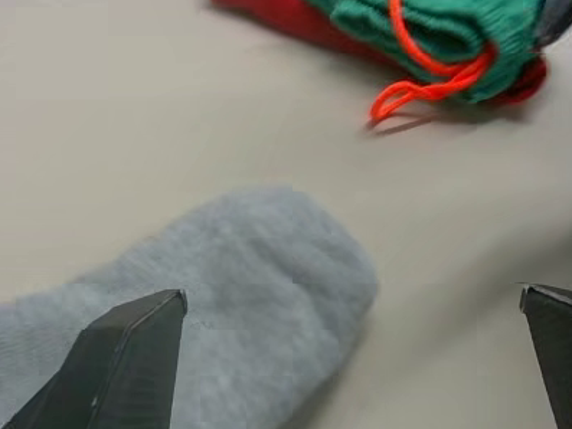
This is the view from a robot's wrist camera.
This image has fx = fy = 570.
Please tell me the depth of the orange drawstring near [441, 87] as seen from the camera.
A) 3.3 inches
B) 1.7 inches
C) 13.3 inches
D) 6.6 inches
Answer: C) 13.3 inches
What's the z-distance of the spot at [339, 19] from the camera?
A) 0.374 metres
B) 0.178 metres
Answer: A) 0.374 metres
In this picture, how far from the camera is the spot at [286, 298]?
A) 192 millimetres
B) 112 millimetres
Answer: A) 192 millimetres
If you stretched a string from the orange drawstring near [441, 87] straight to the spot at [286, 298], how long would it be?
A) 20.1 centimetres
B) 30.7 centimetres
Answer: A) 20.1 centimetres
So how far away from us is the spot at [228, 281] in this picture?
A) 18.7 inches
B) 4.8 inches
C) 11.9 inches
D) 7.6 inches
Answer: D) 7.6 inches
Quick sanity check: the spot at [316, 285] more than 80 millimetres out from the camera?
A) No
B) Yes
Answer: B) Yes
